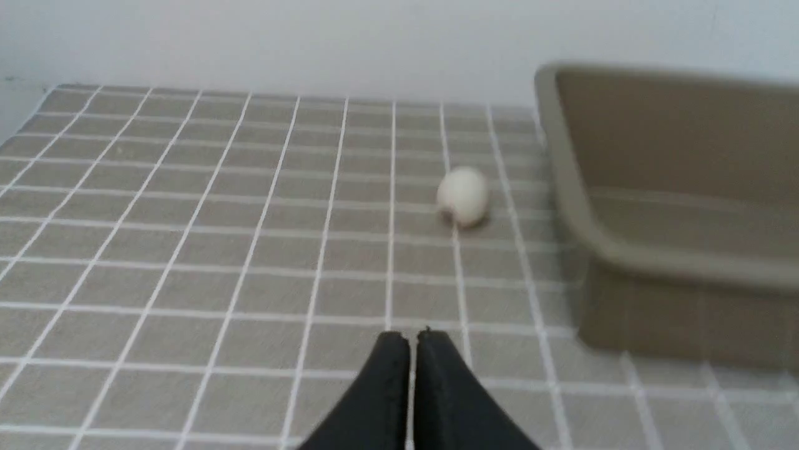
I need to know which of the ball located at <462, 195> and the box located at <570, 187> is farther from the camera. -> The ball.
would the ball located at <462, 195> be more than 60 mm across
Return a boolean. -> False
